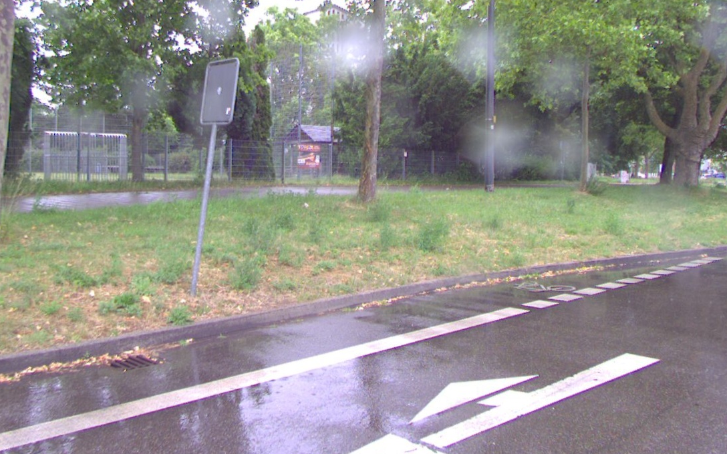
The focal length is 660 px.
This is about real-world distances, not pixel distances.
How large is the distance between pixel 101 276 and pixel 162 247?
1.73m

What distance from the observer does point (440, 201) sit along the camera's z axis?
55.3 ft

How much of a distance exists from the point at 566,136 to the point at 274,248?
151ft

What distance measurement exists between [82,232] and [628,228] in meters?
11.3

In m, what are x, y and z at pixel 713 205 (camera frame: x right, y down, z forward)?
(11.96, -0.77, 24.98)

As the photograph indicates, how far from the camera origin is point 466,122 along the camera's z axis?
1310 inches

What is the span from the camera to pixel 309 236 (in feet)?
34.0

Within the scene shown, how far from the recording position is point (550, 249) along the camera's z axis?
12.1 meters

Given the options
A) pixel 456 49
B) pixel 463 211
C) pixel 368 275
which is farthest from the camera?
pixel 456 49

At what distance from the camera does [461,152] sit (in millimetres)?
33181

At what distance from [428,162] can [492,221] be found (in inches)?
654

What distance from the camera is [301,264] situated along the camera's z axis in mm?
8761

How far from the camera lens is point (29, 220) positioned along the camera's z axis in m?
9.01

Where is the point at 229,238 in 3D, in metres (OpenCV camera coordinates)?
(-1.95, 0.17, 9.54)

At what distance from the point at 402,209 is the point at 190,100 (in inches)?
338

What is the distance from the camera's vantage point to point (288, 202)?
45.4ft

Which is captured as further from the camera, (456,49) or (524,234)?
(456,49)

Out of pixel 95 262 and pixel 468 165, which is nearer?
pixel 95 262

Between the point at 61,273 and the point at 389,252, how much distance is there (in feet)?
15.9

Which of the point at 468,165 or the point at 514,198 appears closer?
the point at 514,198

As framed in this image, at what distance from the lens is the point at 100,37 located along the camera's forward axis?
17288 millimetres

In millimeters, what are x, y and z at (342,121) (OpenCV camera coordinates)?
(-958, -4556, 29885)

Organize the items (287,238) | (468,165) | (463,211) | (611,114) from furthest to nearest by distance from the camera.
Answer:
(611,114) → (468,165) → (463,211) → (287,238)
